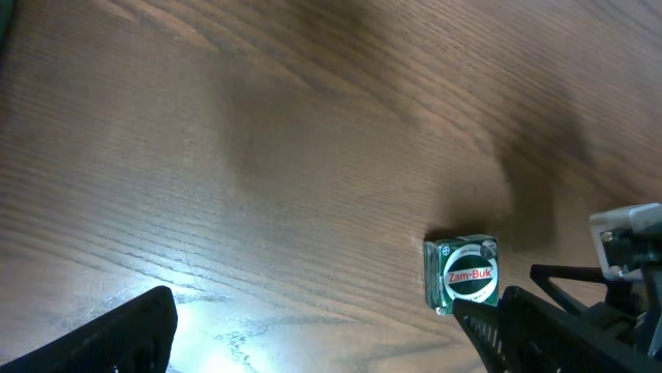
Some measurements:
I need to line up with the dark green Zam-Buk ointment box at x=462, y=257. How far sideways in inches? No need to be exact. Tell me briefly.

Just about 4 inches to the right.

